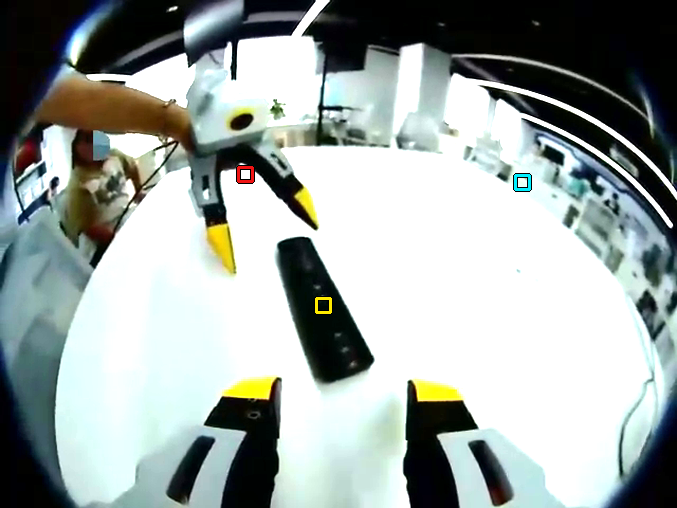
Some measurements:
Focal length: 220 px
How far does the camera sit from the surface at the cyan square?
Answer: About 1621 mm.
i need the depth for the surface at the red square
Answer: About 439 mm.
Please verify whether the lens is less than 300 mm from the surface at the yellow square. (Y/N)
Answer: Y.
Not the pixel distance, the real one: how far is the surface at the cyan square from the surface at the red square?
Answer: About 2491 mm.
